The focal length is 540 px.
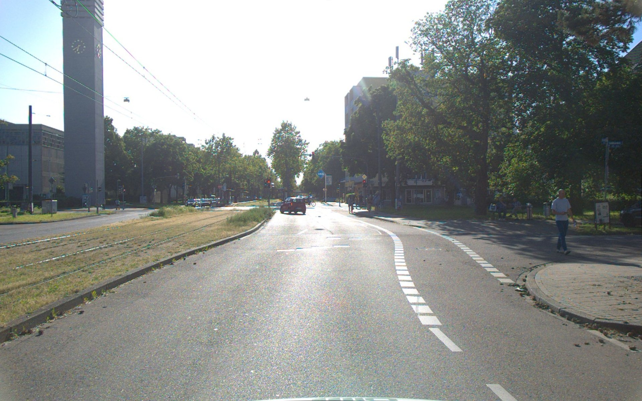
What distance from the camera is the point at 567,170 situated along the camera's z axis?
95.6 ft

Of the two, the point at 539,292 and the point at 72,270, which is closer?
the point at 539,292

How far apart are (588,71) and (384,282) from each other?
29.1 m

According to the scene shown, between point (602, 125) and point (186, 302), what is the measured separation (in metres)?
30.0

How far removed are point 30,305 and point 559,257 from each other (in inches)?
475

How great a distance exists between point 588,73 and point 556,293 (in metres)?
29.7

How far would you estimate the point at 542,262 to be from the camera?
507 inches

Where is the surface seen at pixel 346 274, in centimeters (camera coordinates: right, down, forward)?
(41, 150, 1103)

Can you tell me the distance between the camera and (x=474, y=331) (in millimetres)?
6578

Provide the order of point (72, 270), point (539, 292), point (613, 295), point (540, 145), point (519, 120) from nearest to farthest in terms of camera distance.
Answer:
1. point (613, 295)
2. point (539, 292)
3. point (72, 270)
4. point (540, 145)
5. point (519, 120)

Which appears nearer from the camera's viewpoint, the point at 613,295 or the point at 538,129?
the point at 613,295

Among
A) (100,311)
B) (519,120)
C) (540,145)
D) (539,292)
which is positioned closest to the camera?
(100,311)

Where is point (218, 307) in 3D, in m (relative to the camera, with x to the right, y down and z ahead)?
(-1.54, 1.51, 7.75)

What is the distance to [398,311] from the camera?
749 cm

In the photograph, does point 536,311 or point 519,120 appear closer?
point 536,311

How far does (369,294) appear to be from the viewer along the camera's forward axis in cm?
889

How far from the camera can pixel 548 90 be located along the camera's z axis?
1298 inches

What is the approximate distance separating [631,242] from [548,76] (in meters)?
17.4

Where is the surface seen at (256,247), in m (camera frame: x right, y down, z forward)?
(-2.18, 1.49, 16.84)

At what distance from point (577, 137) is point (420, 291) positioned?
88.1 feet

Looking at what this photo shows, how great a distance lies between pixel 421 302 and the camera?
819 cm

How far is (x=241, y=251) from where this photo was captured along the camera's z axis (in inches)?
624

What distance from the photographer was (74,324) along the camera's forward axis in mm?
6478
